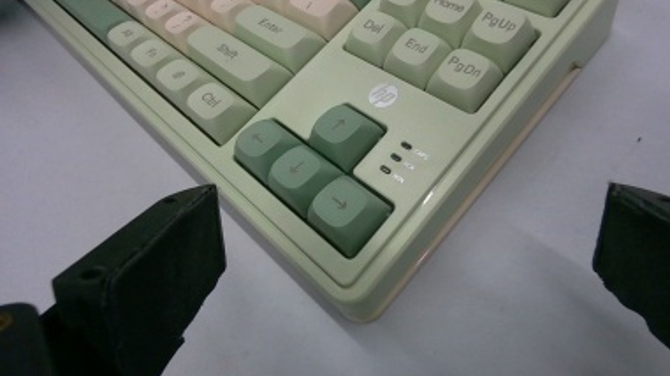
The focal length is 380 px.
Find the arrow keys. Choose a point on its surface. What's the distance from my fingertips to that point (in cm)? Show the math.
Where the fingertips would meet: pixel (402, 192), depth ~ 11.2 cm
Arrow keys: pixel (313, 166), depth ~ 11.3 cm
Forward = object depth - fingertip depth = 11.3 - 11.2 = 0.1 cm
Right of the fingertips ~ -2.6 cm
Down from the fingertips ~ -0.8 cm
Total distance = sqrt(forward**2 + right**2 + down**2) = sqrt(0.1**2 + (-2.6)**2 + (-0.8)**2) = 2.7 cm
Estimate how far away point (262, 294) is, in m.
0.126
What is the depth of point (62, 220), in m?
0.157
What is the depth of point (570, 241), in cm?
11.9
